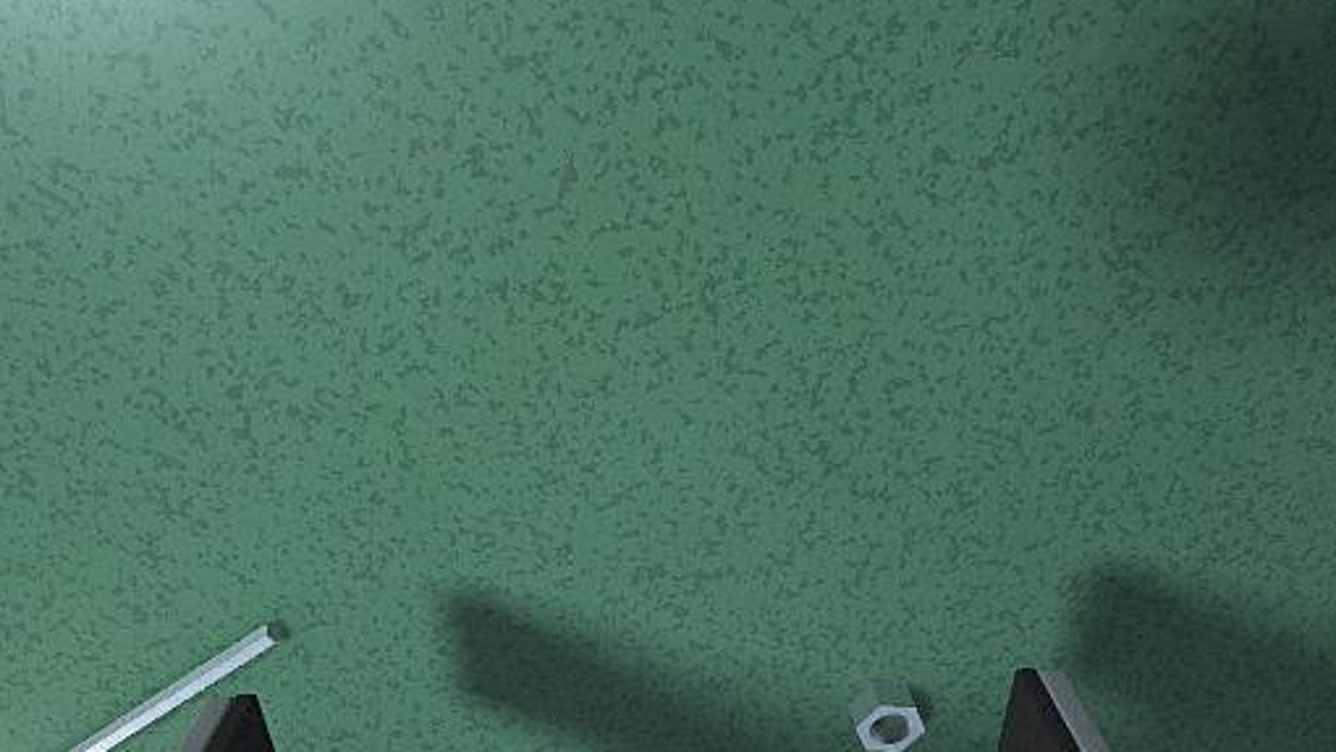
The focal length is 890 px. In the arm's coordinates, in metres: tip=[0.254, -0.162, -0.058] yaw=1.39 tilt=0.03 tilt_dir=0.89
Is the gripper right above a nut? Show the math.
Nut: at (889, 727)
Going straight down, the gripper lands at: (634, 578)
Offset right in the image ≈ 0.039 m
Offset up in the image ≈ -0.031 m
Image right, in the arm's axes = (cos(yaw), sin(yaw)) = (cos(1.39), sin(1.39)) = (0.180, 0.984)
Image up, in the arm's axes = (-sin(yaw), cos(yaw)) = (-0.984, 0.180)
Move = offset right * image right + offset up * image up = 0.039 * (0.180, 0.984) + (-0.031) * (-0.984, 0.180) = (0.038, 0.033) m
Goal = tip + move = (0.254, -0.162) + (0.038, 0.033) = (0.292, -0.129) m
Length of the move = sqrt(0.038^2 + 0.033^2) = 0.050 m
Lined up (within 0.02 m)? 0.050 >= 0.02, so no
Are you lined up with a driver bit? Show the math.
Driver bit: at (116, 732)
Going straight down, the gripper lands at: (634, 578)
Offset right in the image ≈ -0.078 m
Offset up in the image ≈ -0.022 m
Image right, in the arm's axes = (cos(yaw), sin(yaw)) = (cos(1.39), sin(1.39)) = (0.180, 0.984)
Image up, in the arm's axes = (-sin(yaw), cos(yaw)) = (-0.984, 0.180)
Move = offset right * image right + offset up * image up = -0.078 * (0.180, 0.984) + (-0.022) * (-0.984, 0.180) = (0.008, -0.081) m
Goal = tip + move = (0.254, -0.162) + (0.008, -0.081) = (0.262, -0.243) m
Length of the move = sqrt(0.008^2 + (-0.081)^2) = 0.081 m
Lined up (within 0.02 m)? 0.081 >= 0.02, so no
